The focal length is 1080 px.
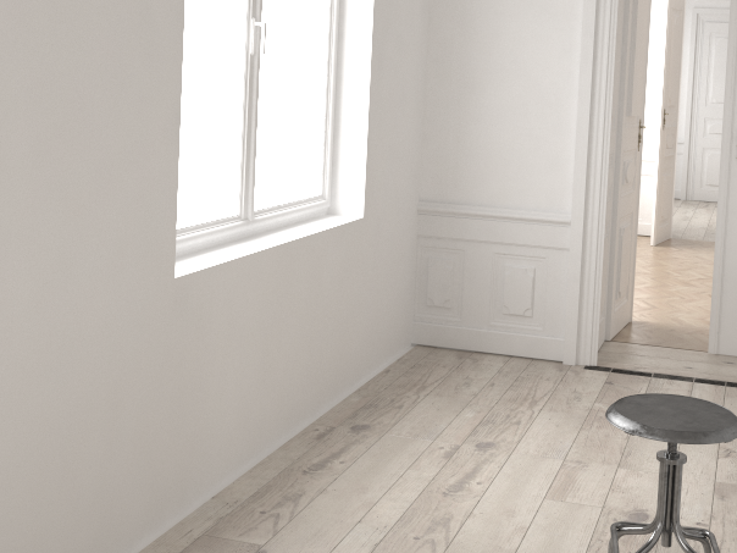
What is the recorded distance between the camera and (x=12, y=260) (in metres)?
2.85

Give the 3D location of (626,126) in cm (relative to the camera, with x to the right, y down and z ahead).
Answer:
(154, -89, 630)

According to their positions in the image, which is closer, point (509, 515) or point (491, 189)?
point (509, 515)

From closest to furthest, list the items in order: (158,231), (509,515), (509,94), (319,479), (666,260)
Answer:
(158,231)
(509,515)
(319,479)
(509,94)
(666,260)

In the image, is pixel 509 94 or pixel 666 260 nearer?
pixel 509 94

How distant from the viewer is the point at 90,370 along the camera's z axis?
10.7 feet

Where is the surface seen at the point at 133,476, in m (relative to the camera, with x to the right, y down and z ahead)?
(-0.72, 0.61, 3.55)

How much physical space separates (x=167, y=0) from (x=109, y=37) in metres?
0.33

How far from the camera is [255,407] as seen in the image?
434 centimetres

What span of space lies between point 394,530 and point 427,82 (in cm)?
290

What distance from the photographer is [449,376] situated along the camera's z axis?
18.4ft

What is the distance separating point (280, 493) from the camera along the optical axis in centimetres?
406

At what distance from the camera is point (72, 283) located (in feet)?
10.2

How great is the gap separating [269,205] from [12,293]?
200 cm

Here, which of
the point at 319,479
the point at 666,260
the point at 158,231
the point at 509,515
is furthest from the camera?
the point at 666,260

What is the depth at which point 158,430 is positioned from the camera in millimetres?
3655

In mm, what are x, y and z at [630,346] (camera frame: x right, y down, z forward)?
(1534, 410, 6324)

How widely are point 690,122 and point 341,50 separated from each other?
32.9 ft

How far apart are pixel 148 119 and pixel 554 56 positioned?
9.64 ft

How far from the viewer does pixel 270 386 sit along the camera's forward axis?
14.6 feet

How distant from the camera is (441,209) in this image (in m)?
5.98

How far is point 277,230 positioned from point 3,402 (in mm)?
1973

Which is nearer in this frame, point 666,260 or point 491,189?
point 491,189
